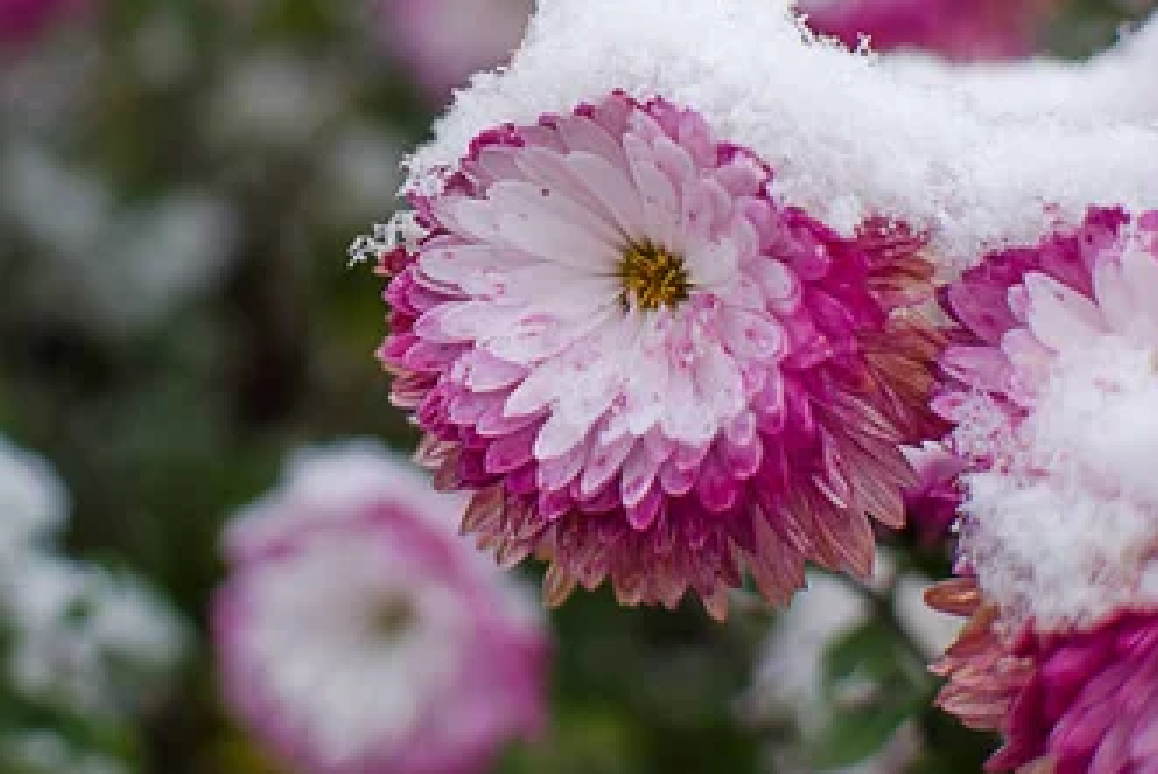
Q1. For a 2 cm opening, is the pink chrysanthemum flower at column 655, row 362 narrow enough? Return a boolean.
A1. False

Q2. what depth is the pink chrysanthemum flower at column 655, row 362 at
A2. 27.4 cm.

